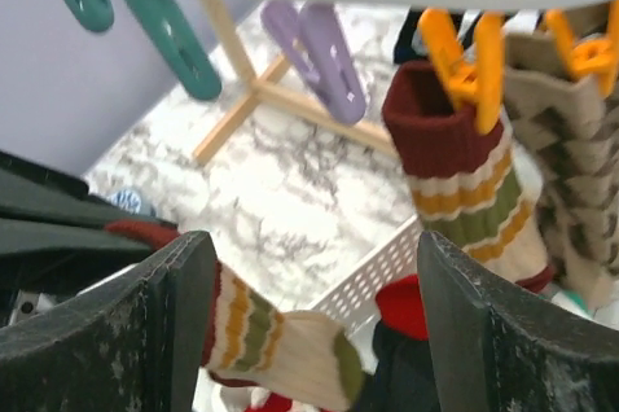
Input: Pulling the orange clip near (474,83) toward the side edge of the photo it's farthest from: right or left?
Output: left
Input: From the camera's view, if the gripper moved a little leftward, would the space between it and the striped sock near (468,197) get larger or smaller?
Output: larger
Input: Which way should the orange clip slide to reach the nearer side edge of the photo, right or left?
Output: right
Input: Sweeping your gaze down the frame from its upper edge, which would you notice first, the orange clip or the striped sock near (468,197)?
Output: the orange clip
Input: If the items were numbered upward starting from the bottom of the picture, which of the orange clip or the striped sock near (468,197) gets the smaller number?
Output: the striped sock
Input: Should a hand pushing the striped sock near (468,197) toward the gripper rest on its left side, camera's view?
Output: no
